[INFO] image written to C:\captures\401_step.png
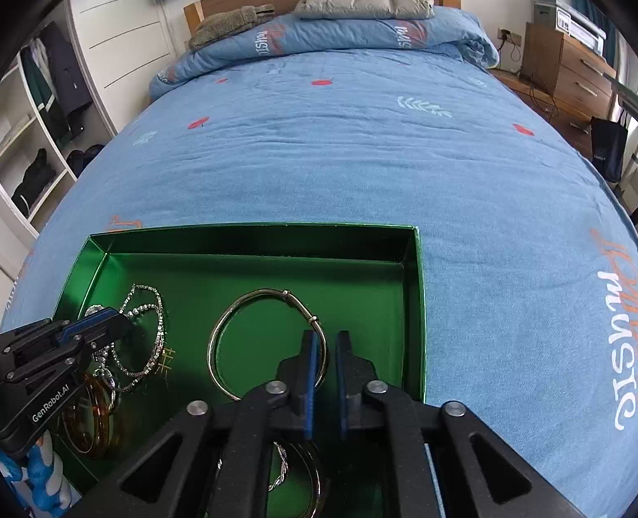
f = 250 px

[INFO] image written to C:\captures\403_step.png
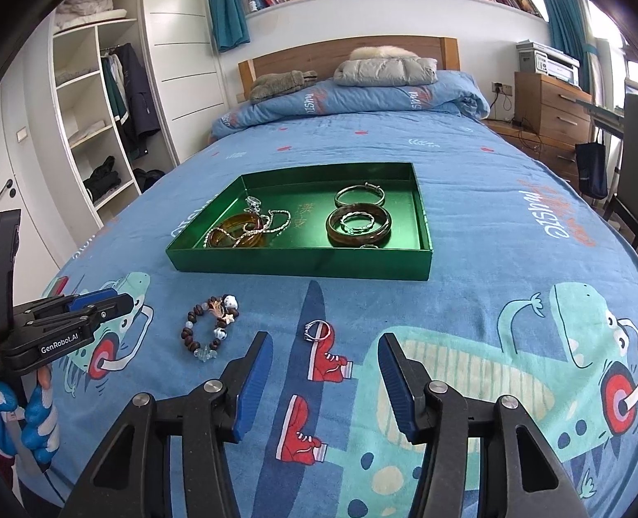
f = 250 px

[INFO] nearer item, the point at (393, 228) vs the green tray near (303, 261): green tray near (303, 261)
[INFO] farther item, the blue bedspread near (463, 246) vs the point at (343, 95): point at (343, 95)
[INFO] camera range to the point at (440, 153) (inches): 19.7
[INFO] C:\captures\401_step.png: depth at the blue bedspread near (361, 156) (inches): 9.4
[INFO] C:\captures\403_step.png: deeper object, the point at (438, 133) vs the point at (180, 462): point at (438, 133)
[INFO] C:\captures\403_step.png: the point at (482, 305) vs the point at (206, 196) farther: point at (206, 196)
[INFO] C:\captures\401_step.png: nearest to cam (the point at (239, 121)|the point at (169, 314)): point at (169, 314)
